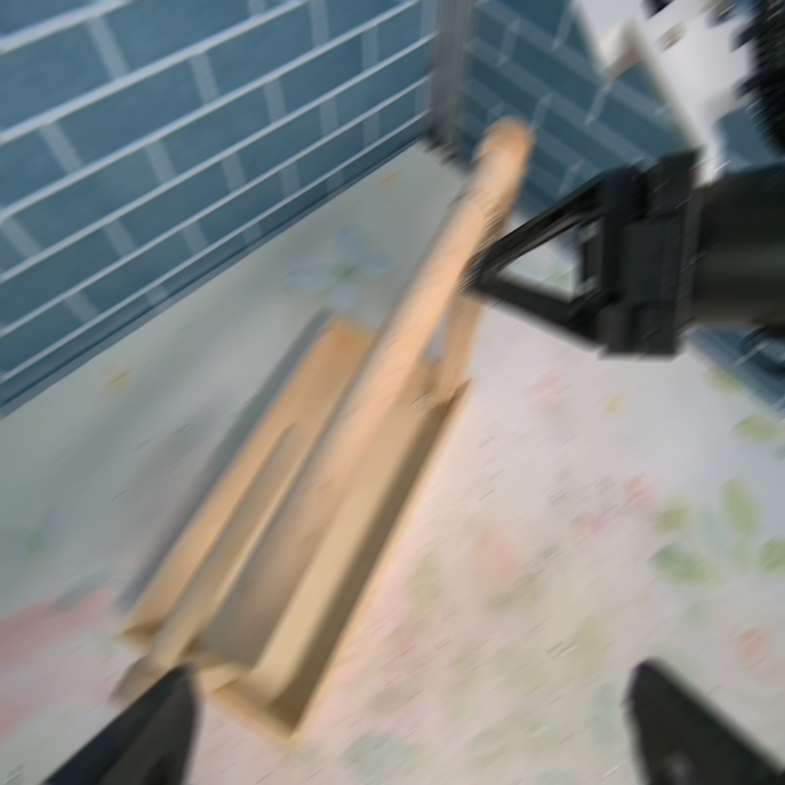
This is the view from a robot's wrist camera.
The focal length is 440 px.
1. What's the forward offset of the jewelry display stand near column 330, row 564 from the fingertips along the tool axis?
21.7 centimetres
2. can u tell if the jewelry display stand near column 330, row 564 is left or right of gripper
left
